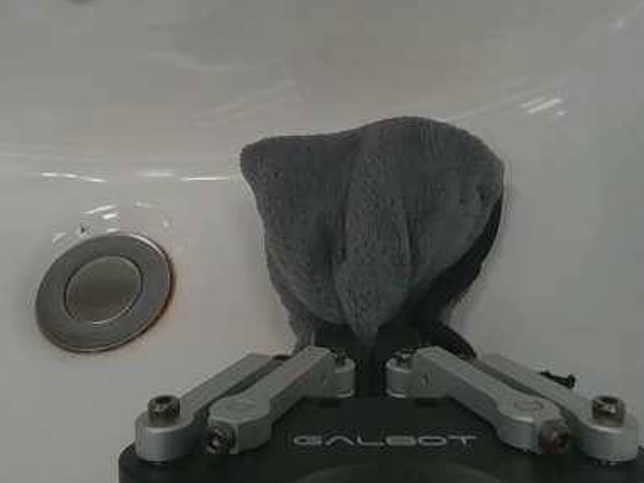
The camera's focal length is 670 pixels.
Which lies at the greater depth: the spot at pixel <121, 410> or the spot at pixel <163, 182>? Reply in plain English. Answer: From the camera's viewpoint, the farther of the spot at pixel <121, 410> and the spot at pixel <163, 182> is the spot at pixel <163, 182>.
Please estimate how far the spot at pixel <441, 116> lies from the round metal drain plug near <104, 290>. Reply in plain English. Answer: From the spot at pixel <441, 116> to the round metal drain plug near <104, 290> it is 165 millimeters.
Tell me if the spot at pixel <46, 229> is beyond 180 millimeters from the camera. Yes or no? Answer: Yes
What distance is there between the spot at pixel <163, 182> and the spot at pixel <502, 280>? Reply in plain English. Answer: Measured point to point, the spot at pixel <163, 182> and the spot at pixel <502, 280> are 158 millimeters apart.
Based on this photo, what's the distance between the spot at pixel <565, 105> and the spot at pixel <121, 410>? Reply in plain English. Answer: From the spot at pixel <565, 105> to the spot at pixel <121, 410> it is 215 millimeters.
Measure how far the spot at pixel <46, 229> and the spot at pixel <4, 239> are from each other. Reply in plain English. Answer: A straight line from the spot at pixel <46, 229> to the spot at pixel <4, 239> would be 19 millimeters long.
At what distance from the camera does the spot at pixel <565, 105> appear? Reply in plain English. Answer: Relative to the camera, the spot at pixel <565, 105> sits at a depth of 268 millimeters.
